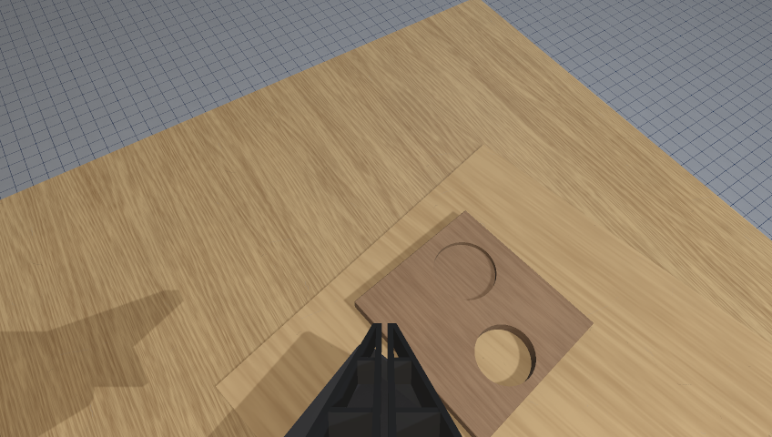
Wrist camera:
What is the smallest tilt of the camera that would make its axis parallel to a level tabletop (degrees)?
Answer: Around 59 deg.
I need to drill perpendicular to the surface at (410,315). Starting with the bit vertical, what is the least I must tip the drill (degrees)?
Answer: Around 0 deg.
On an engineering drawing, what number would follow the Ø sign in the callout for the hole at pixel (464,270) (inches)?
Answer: Around 2 inches.
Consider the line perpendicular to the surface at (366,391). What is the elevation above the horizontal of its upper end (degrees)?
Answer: Around 90 deg.
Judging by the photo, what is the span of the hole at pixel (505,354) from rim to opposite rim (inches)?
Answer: Around 2 inches.
